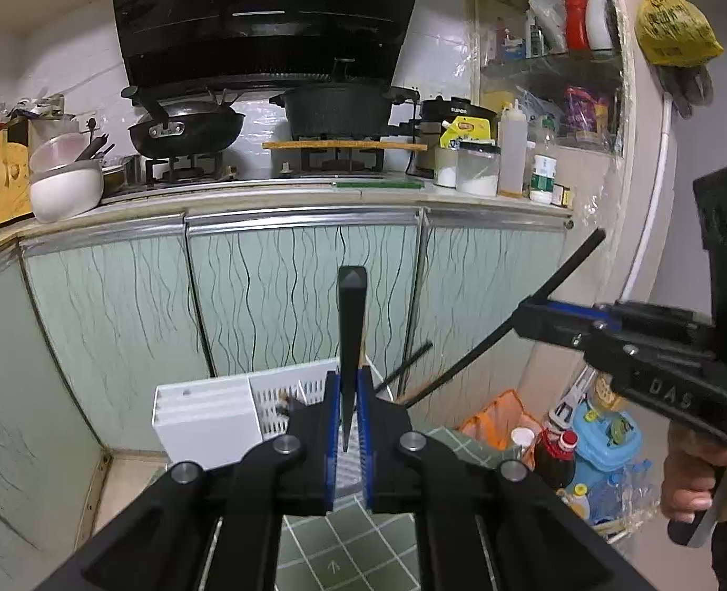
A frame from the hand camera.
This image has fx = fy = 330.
[INFO] camera depth of point (324, 132) (millimeters): 719
[INFO] greater camera distance (point (313, 69), point (297, 288)): point (313, 69)
[INFO] farther target (point (524, 536), point (412, 212)): point (412, 212)
[INFO] point (581, 427) camera range (millimeters): 712
[INFO] camera range to point (154, 231) (millimeters): 496
[INFO] point (297, 288)–point (324, 132) distance (millimeters): 399
